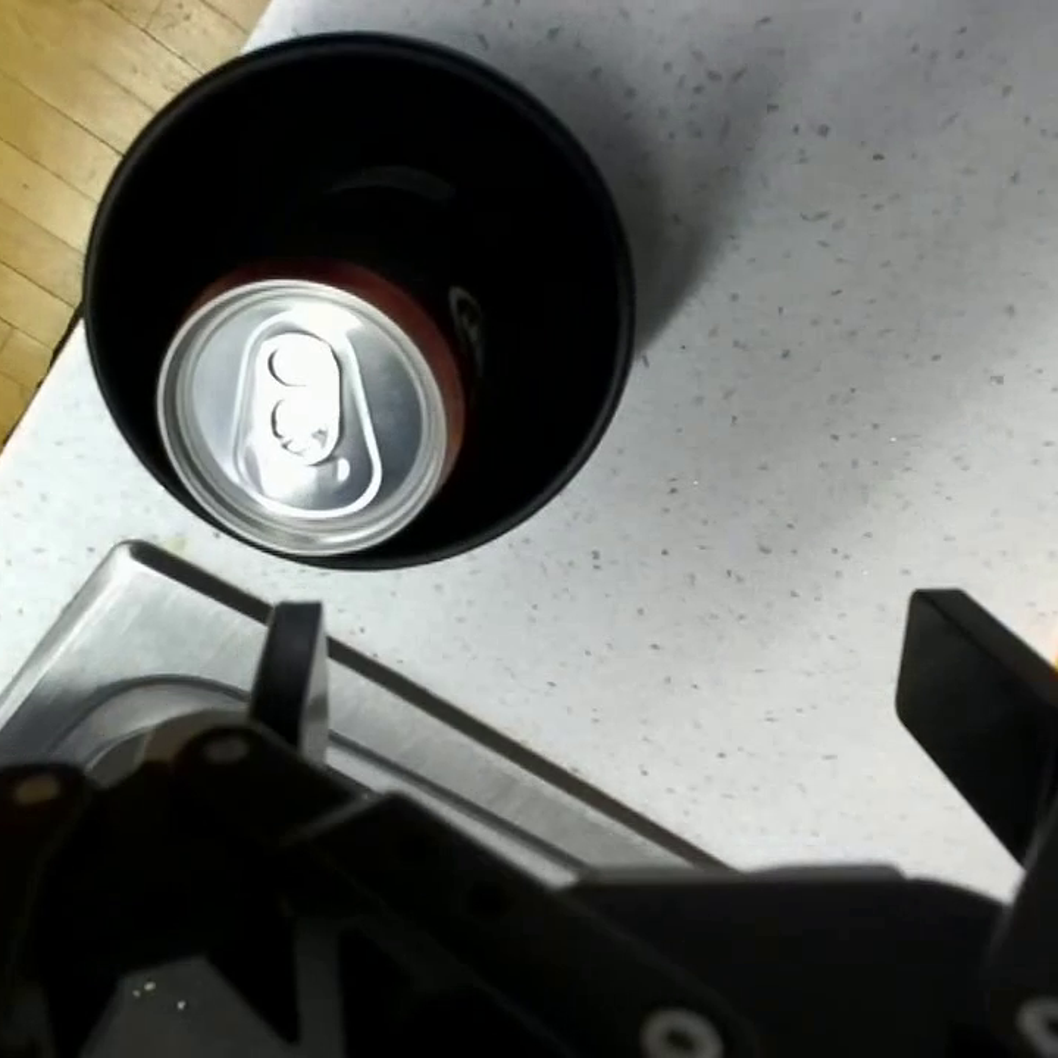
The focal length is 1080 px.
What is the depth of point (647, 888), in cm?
9.7
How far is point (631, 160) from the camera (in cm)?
27.0
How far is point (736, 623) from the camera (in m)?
0.34
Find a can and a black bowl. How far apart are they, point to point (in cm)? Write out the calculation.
Can: pixel (307, 398), depth ≈ 19.3 cm
Black bowl: pixel (353, 149), depth ≈ 25.5 cm
Gap in the image plane ≈ 6.7 cm
Depth gap = 25.5 - 19.3 = 6.2 cm
Total distance = √(gap in the image plane² + depth gap²) = √(6.7² + 6.2²) = 9.1 cm
